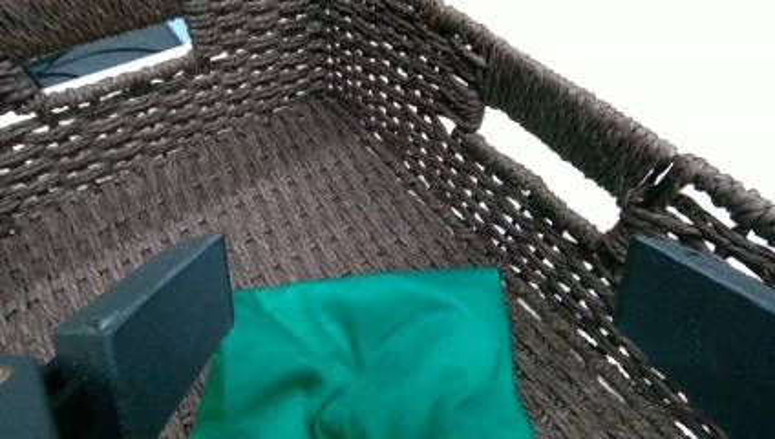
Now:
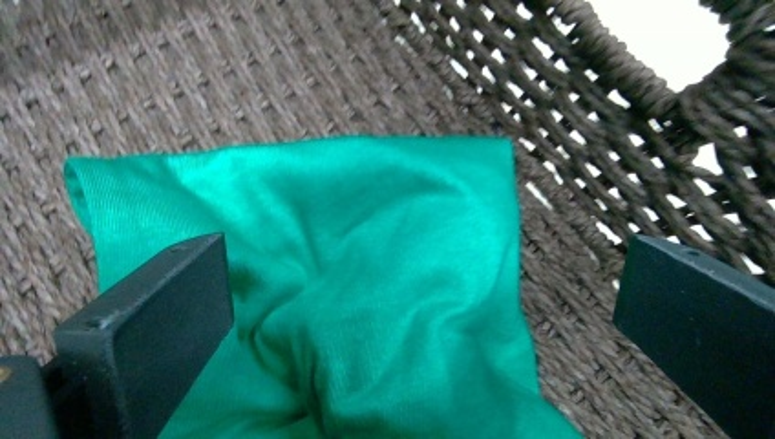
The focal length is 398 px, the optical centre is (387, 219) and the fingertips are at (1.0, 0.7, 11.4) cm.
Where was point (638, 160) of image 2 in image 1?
[592, 279]
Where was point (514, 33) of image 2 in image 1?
[493, 193]
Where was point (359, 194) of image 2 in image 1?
[389, 314]
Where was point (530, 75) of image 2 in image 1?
[508, 220]
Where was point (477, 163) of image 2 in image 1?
[473, 288]
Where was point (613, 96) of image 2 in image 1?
[565, 235]
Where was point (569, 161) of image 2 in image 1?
[546, 281]
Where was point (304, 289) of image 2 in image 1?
[350, 387]
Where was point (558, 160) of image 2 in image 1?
[538, 280]
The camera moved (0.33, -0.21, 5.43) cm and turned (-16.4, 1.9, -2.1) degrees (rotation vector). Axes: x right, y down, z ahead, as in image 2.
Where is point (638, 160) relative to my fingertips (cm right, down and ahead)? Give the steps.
In image 1: (592, 279)
Lens distortion: small
Without the rotation = (592, 279) rotated by (16.4, -1.9, 2.1) degrees = (574, 171)
Parallax in x = 574 - 638 = -64 px
Pixels from centre = 574 - 387 = 187 px
Depth = (focal length × move right - pixels from centre × move ahead) / parallax = (398 × 0.33 - 187 × 5.43) / (-64) = (131.34 - 1015.41) / (-64) = -884.07 / (-64) = 13.8 cm
Right of the camera = (x - centre x) × depth / focal length = (638 - 387) × 13.8 / 398 = 8.7 cm
Down from the camera = (y - centre y) × depth / focal length = (160 - 219) × 13.8 / 398 = -2.0 cm
Offset = (right, down, depth) - fingertips = (8.7, -2.0, 13.8) - (1.0, 0.7, 11.4) = (7.7, -2.7, 2.4) cm
Between the fingers? no
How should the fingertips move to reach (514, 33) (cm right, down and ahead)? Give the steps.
In image 1: (493, 193)
Lens distortion: small
Without the rotation = (493, 193) rotated by (16.4, -1.9, 2.1) degrees = (488, 78)
Parallax in y = 78 - 33 = 45 px
Pixels from centre = 78 - 219 = -141 px
Depth = (focal length × move down - pixels from centre × move ahead) / parallax = (398 × (-0.21) - (-141) × 5.43) / 45 = (-83.58 - (-765.63)) / 45 = 682.05 / 45 = 15.2 cm
Right of the camera = (x - centre x) × depth / focal length = (514 - 387) × 15.2 / 398 = 4.9 cm
Down from the camera = (y - centre y) × depth / focal length = (33 - 219) × 15.2 / 398 = -7.1 cm
Offset = (right, down, depth) - fingertips = (4.9, -7.1, 15.2) - (1.0, 0.7, 11.4) = (3.9, -7.8, 3.8) cm
Between the fingers? no
